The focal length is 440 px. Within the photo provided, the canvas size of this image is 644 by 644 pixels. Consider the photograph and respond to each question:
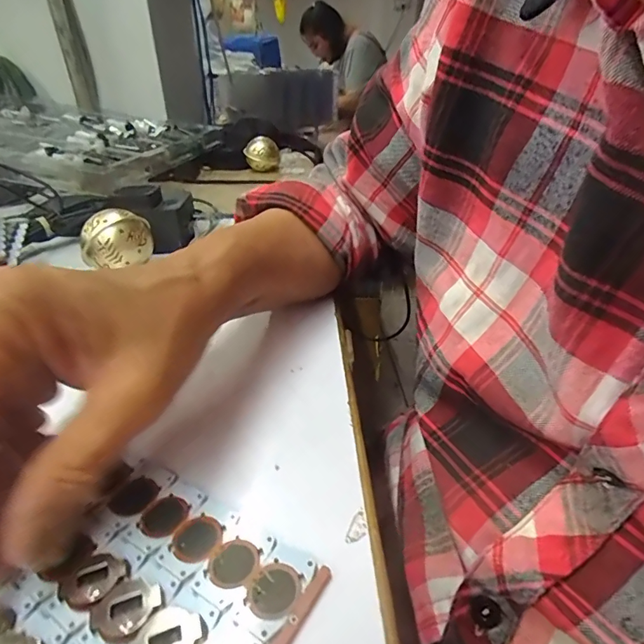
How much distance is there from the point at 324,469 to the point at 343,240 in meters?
0.162

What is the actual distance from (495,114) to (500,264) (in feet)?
0.231

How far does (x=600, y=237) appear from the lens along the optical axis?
15.6 cm

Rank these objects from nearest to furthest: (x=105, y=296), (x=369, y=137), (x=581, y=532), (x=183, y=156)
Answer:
(x=105, y=296) < (x=581, y=532) < (x=369, y=137) < (x=183, y=156)

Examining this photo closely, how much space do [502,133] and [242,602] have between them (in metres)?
0.221

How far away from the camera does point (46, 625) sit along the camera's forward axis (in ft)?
0.464

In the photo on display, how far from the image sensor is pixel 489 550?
7.42 inches

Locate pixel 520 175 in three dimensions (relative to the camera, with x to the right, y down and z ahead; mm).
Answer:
(91, -67, 201)

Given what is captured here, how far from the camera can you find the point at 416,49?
0.826 ft

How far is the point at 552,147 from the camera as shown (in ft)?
0.621

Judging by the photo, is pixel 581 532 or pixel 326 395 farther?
pixel 326 395

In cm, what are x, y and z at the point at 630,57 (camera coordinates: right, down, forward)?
(9.5, -8.1, 13.6)

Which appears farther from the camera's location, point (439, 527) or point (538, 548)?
point (439, 527)

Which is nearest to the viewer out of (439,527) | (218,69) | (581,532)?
(581,532)

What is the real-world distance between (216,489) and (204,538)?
23mm

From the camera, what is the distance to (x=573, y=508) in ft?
0.627

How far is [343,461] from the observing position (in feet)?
0.654

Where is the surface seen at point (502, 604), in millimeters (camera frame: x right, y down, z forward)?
(77, 120, 188)

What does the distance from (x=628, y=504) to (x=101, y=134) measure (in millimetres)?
712

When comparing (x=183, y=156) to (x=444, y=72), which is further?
(x=183, y=156)

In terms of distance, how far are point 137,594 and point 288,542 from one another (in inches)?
2.07

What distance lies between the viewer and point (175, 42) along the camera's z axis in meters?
0.922

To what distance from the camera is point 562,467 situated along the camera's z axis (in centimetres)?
20.5
